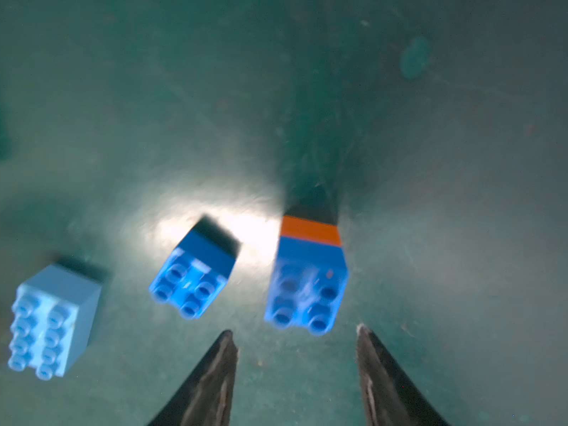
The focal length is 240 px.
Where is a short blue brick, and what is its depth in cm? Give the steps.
Position in the image: (56, 302)
Edge pixels: (36, 375), (64, 268)
Span in the image = √((64 − 36)² + (375 − 268)²) = 111 px
Real span ≈ 6.8 cm
Depth = focal length × real span / span in the image = 240 × 6.8 / 111 = 14.7 cm
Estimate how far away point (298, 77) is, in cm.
11.0
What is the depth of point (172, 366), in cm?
18.6
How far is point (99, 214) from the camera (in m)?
0.141
